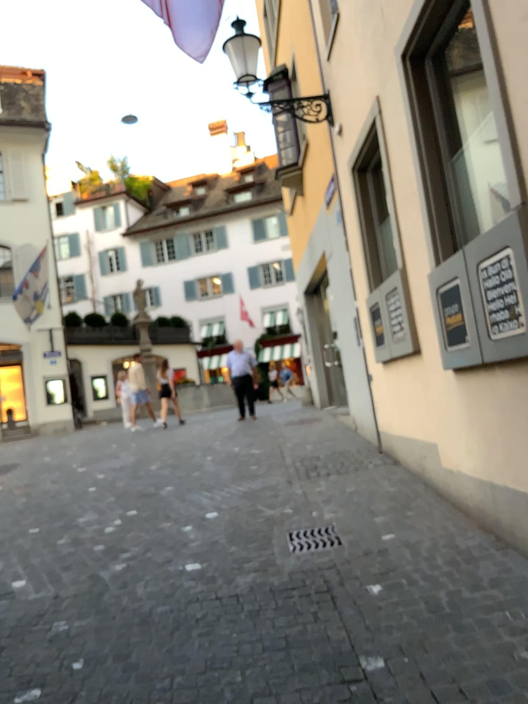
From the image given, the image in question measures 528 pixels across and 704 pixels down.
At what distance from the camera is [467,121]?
13.5 ft

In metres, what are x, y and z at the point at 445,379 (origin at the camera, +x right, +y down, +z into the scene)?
(1.34, 0.26, 4.36)

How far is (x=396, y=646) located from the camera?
2732 millimetres

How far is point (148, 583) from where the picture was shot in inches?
145

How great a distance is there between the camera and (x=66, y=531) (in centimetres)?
486

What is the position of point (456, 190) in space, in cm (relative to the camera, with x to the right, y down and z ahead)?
(135, -107, 413)

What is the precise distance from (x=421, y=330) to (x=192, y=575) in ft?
8.24

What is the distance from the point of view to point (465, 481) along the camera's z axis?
4219 millimetres

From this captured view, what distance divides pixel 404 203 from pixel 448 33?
120 centimetres

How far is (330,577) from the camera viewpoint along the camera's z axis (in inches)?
141

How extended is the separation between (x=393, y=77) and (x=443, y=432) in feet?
8.90

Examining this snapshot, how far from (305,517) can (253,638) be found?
1954mm

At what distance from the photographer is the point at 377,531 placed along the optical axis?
4.29 m

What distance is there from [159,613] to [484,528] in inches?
85.5

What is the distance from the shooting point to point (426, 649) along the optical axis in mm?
2678

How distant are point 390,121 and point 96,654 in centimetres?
415

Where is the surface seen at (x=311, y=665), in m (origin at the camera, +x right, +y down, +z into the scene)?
(0.21, 1.43, 2.65)

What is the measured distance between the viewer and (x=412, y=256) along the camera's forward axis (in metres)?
4.68
